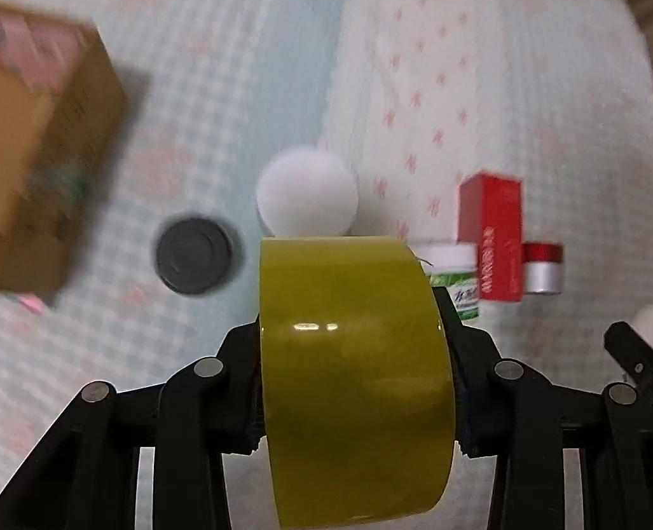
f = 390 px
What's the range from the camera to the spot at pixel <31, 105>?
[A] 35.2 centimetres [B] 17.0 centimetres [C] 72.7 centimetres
B
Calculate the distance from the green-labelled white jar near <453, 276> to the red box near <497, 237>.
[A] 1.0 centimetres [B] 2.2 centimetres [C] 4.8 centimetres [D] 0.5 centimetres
C
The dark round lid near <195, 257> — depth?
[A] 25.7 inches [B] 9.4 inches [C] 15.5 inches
B
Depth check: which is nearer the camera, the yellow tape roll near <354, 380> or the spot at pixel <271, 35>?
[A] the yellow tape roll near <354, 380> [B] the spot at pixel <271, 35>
A
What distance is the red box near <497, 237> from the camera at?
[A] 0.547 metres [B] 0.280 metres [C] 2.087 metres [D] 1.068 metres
B
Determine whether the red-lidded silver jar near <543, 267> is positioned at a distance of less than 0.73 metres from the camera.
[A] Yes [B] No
A
